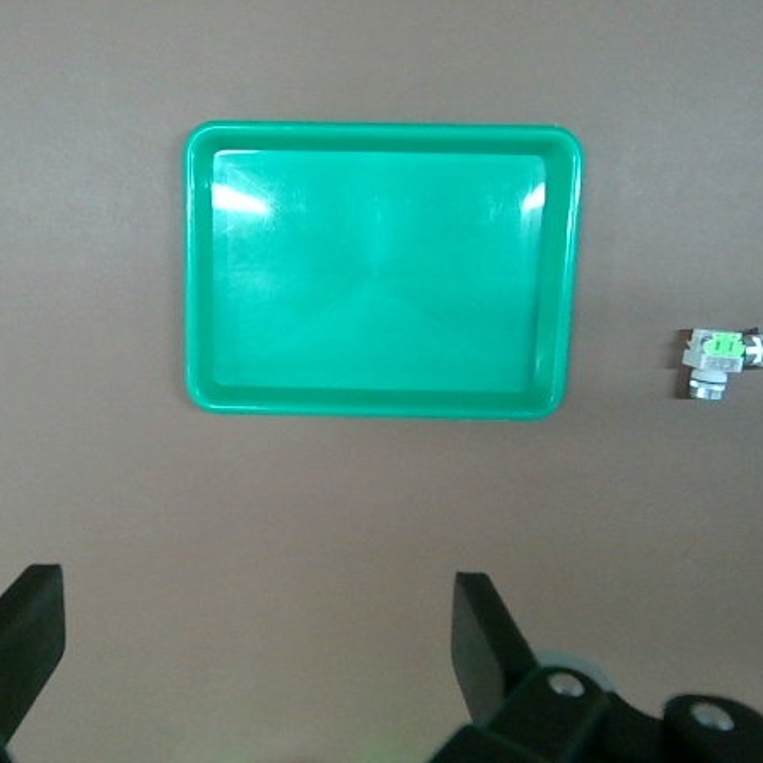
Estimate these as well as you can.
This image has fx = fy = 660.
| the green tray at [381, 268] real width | 33.6 centimeters |
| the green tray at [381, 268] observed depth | 59.4 centimeters |
